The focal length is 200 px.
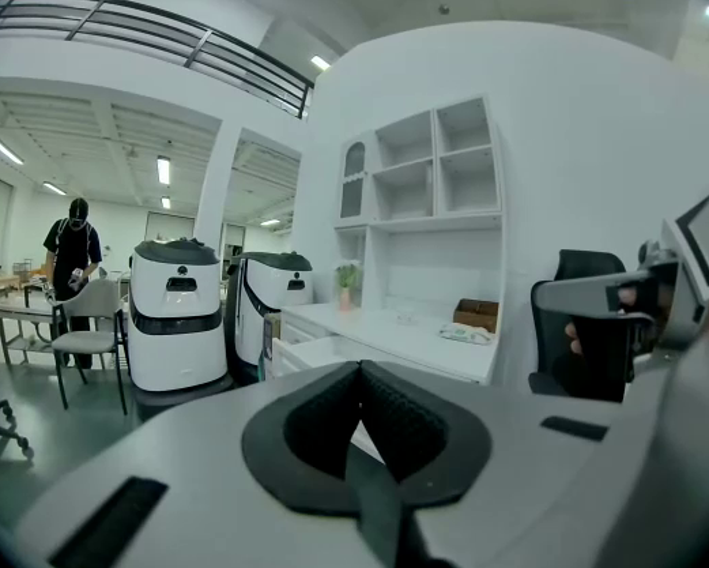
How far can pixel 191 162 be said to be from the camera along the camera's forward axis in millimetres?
2437

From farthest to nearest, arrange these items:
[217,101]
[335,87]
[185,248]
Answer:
[335,87]
[217,101]
[185,248]

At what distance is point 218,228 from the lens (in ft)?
5.39

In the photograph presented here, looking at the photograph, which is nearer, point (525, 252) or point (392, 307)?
point (525, 252)

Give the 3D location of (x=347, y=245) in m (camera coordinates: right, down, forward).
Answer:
(-0.049, -0.267, 1.417)

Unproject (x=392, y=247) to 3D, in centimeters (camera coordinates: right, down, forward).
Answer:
(25.1, -24.2, 131.8)

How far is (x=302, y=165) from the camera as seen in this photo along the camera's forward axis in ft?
6.85

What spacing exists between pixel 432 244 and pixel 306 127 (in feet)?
7.31

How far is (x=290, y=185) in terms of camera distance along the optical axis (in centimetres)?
348.2

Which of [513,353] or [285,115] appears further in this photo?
[285,115]

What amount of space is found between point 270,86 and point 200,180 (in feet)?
7.50

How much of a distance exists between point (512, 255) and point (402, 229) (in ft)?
2.03

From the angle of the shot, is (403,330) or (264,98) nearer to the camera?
(403,330)

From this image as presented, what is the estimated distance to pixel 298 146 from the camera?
2094mm

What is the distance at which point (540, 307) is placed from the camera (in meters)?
0.65

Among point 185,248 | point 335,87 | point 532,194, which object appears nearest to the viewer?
point 532,194

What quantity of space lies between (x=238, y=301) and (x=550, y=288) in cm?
187.4

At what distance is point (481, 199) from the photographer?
92.6cm

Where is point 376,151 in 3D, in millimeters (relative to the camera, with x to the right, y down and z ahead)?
(135, -836, 1142)

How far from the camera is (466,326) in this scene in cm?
74.4

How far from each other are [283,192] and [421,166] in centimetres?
369.4

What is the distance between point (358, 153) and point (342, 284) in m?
0.86

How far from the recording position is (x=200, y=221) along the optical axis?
1.52 m
